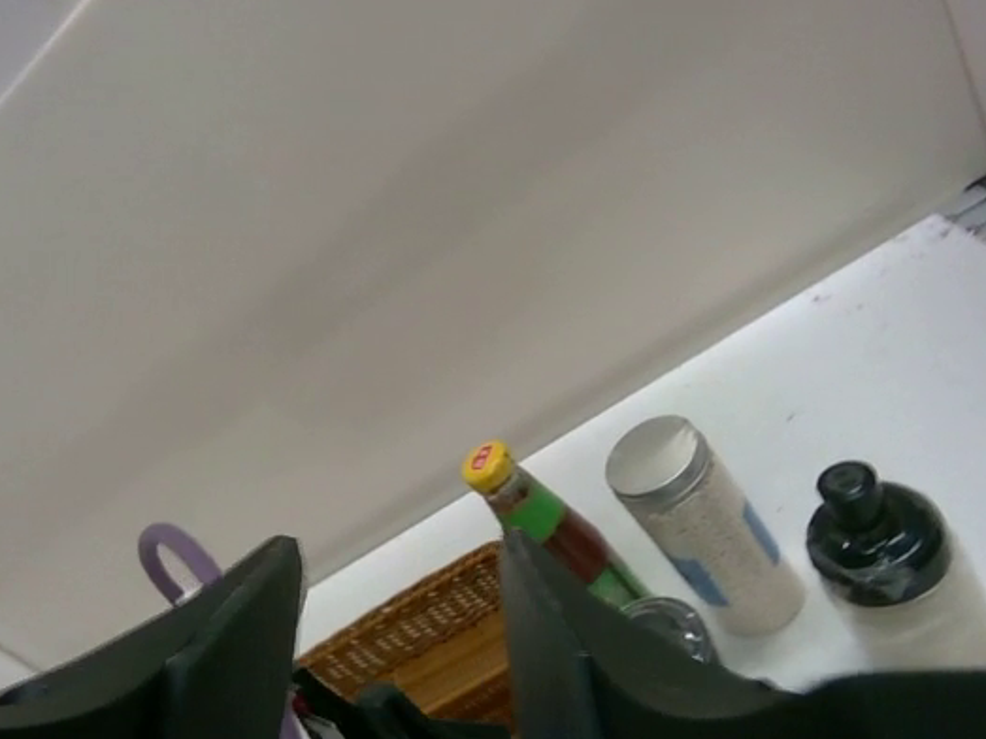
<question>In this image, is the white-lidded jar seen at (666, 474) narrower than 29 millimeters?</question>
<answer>No</answer>
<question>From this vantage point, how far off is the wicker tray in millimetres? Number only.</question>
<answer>639</answer>
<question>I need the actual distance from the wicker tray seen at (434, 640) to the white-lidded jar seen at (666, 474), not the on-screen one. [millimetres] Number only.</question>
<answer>309</answer>
